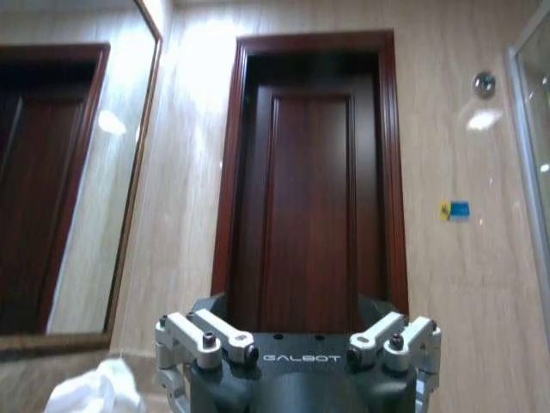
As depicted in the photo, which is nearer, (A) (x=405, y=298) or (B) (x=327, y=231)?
(A) (x=405, y=298)

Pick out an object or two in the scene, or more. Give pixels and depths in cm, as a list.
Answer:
- towel [97, 391]: 77.3 cm

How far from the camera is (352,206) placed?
4.415 ft

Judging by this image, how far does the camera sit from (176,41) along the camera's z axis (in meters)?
1.580

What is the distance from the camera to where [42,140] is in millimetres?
1581

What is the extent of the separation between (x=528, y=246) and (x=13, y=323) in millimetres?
2276

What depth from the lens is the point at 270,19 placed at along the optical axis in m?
1.552

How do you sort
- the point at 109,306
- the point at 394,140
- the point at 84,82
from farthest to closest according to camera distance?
the point at 84,82 → the point at 394,140 → the point at 109,306

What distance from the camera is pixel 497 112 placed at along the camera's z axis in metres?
1.272

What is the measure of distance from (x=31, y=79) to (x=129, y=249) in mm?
1131

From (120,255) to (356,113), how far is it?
4.021 ft

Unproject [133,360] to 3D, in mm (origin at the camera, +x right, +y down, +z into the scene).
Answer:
(-606, 478, 1157)

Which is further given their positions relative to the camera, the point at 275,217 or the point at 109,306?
the point at 275,217

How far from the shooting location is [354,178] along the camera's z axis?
1.379 metres

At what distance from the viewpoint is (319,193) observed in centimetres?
138.3

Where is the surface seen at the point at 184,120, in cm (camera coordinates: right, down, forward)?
(-48.9, -34.1, 144.7)

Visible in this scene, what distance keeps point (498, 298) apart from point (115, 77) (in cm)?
196.9

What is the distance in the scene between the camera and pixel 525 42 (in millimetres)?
1312
